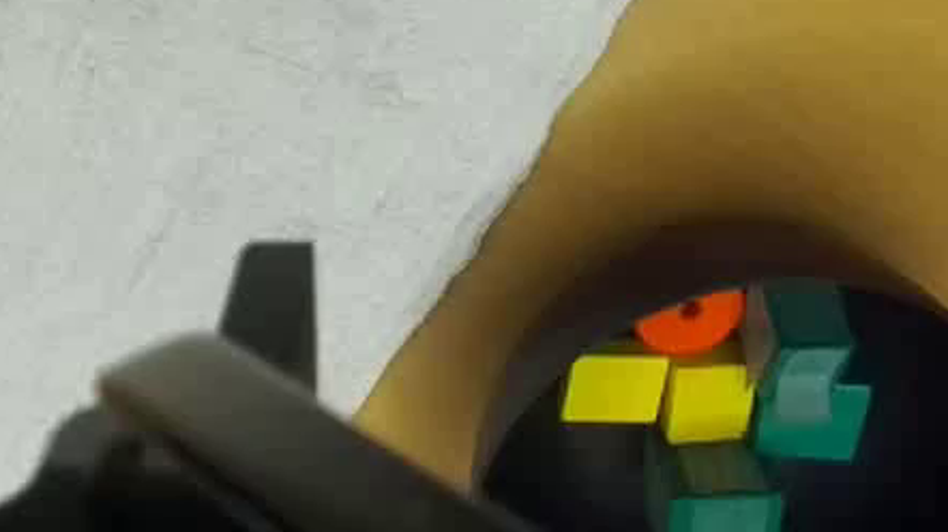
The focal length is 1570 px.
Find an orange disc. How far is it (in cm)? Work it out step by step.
Pixel: (680, 331)
Endpoints: (647, 344), (745, 306)
Apparent span = √((745 - 647)² + (344 - 306)²) = 105 px
Real span ≈ 3.3 cm
Distance from the camera = focal length · real span / apparent span = 1570 · 3.3 / 105 = 49.3 cm
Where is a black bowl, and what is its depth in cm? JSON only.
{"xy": [891, 518], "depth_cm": 53.1}
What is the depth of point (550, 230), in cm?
49.9
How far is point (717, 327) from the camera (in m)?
0.503
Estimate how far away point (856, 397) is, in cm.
50.9
